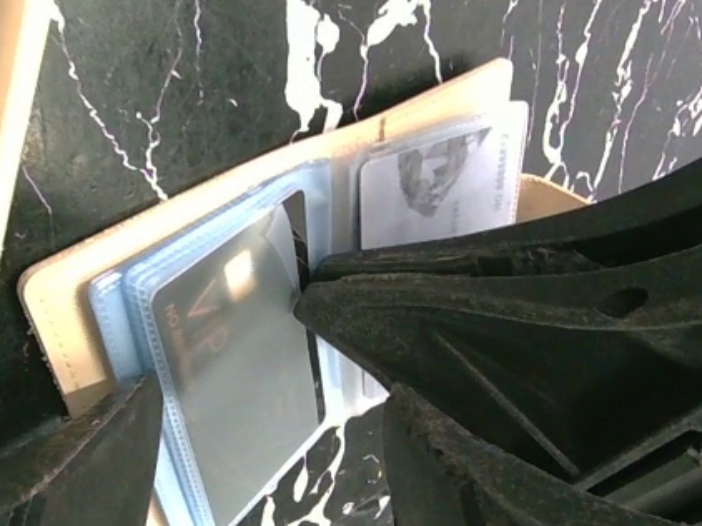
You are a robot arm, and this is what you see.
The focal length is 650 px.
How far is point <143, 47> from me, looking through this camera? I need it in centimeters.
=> 12.6 cm.
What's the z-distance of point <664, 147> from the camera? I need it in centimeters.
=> 36.5 cm.
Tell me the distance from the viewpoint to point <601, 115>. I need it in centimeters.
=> 29.2 cm.
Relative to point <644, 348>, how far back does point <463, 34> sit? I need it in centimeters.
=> 6.2 cm.
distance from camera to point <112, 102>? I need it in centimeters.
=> 12.5 cm.
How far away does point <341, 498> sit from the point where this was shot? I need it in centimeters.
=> 25.5 cm.
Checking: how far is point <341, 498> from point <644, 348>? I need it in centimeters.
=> 15.3 cm.
